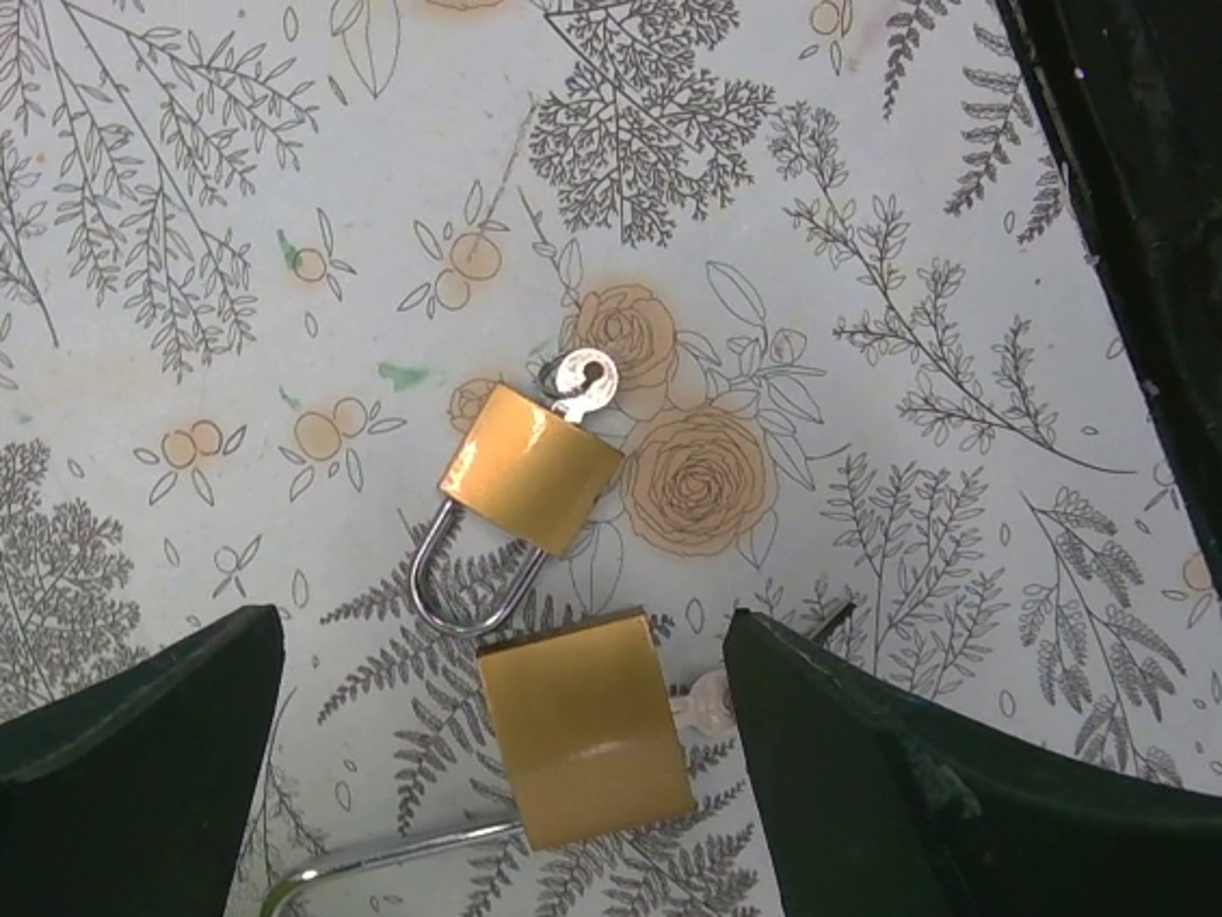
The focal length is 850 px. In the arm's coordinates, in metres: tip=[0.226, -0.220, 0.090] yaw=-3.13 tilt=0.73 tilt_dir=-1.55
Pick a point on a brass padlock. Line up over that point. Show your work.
Brass padlock: pixel (526, 470)
Where the gripper would land: (512, 554)
Gap right in the picture ≈ 0.003 m
Gap up in the picture ≈ 0.023 m
Picture right, in the arm's axes = (cos(yaw), sin(yaw)) = (cos(-3.13), sin(-3.13)) = (-1.000, -0.012)
Picture up, in the arm's axes = (-sin(yaw), cos(yaw)) = (0.012, -1.000)
Move = gap right × picture right + gap up × picture up = 0.003 × (-1.000, -0.012) + 0.023 × (0.012, -1.000) = (-0.003, -0.023) m
New position = tip + move = (0.226, -0.220) + (-0.003, -0.023) = (0.223, -0.243) m
Length of the move = √((-0.003)² + (-0.023)²) = 0.023 m
Lined up before the move (within 0.02 m)? 0.023 ≥ 0.02, so no
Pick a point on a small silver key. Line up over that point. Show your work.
Small silver key: pixel (580, 379)
Where the gripper would land: (512, 554)
Gap right in the picture ≈ 0.017 m
Gap up in the picture ≈ 0.045 m
Picture right, in the arm's axes = (cos(yaw), sin(yaw)) = (cos(-3.13), sin(-3.13)) = (-1.000, -0.012)
Picture up, in the arm's axes = (-sin(yaw), cos(yaw)) = (0.012, -1.000)
Move = gap right × picture right + gap up × picture up = 0.017 × (-1.000, -0.012) + 0.045 × (0.012, -1.000) = (-0.016, -0.045) m
New position = tip + move = (0.226, -0.220) + (-0.016, -0.045) = (0.210, -0.265) m
Length of the move = √((-0.016)² + (-0.045)²) = 0.048 m
Lined up before the move (within 0.02 m)? 0.048 ≥ 0.02, so no
